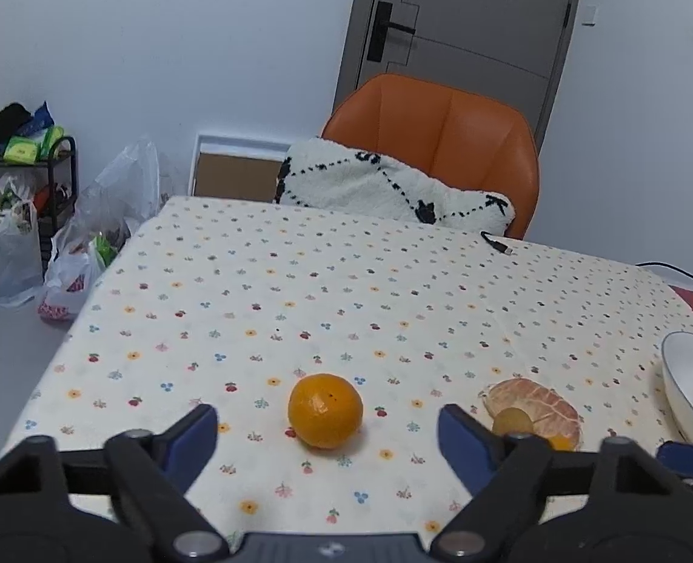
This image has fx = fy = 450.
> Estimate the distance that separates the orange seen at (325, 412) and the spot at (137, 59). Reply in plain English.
Around 1.65 m.
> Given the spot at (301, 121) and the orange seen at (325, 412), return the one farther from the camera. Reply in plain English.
The farther one is the spot at (301, 121).
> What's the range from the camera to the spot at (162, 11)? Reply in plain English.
I'd say 1.31 m.
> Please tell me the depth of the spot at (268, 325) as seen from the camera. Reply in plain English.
0.31 m or so.
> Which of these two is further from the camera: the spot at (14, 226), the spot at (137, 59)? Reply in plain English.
That would be the spot at (137, 59).
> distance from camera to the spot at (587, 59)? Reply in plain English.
It's roughly 1.39 m from the lens.
